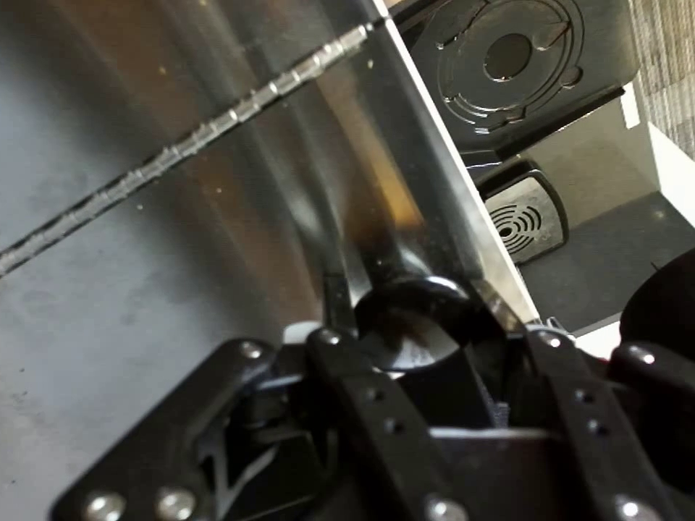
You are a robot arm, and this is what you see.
(1) How long would a straight line from the hinge at <172, 153> to the shiny lid at <176, 253> be?
[A] 5 mm
[B] 9 mm
[C] 33 mm
[D] 18 mm
Solution: [C]
(2) Give the depth of pixel <411, 297> relative to the camera.
[A] 82 mm
[B] 43 mm
[C] 23 mm
[D] 157 mm
Solution: [D]
(3) Where along the depth axis is the shiny lid at <176, 253>, counting from the camera?
[A] 111 mm
[B] 225 mm
[C] 158 mm
Solution: [C]
